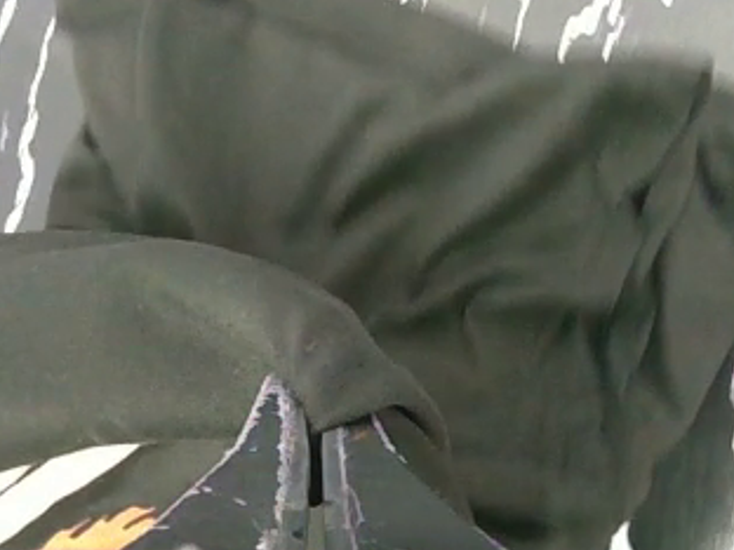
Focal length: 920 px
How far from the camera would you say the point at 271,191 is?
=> Approximately 0.308 meters.
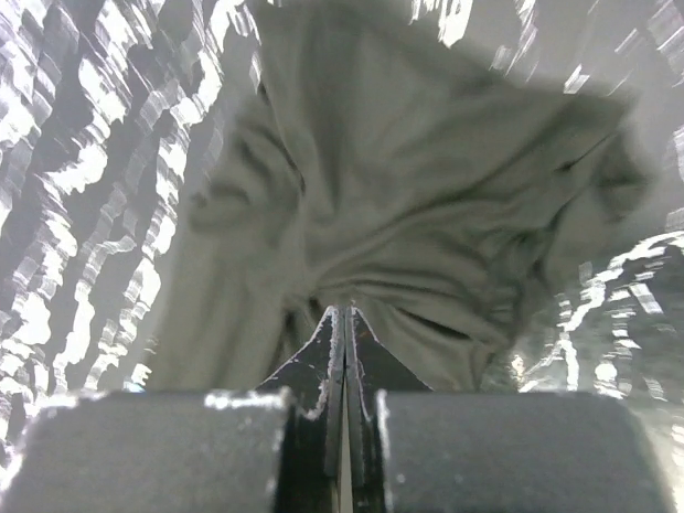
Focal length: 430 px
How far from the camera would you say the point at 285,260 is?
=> Approximately 0.284 meters.
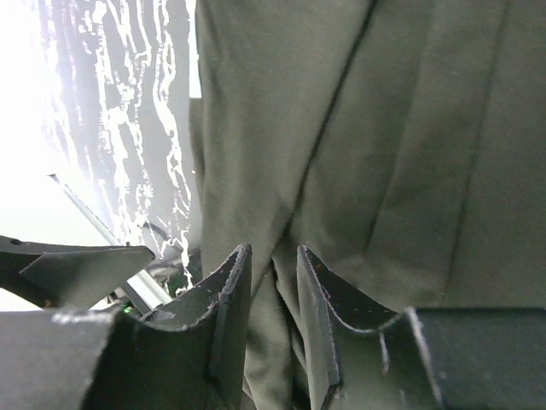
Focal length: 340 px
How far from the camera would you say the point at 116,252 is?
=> Approximately 0.221 meters.
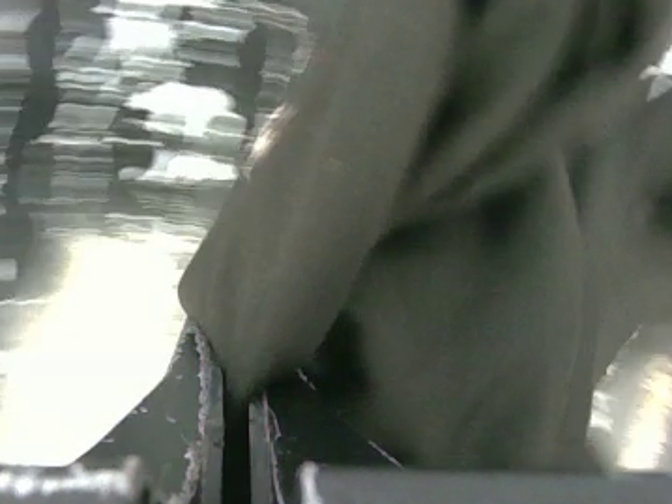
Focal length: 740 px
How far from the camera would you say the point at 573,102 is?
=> Approximately 0.223 meters.
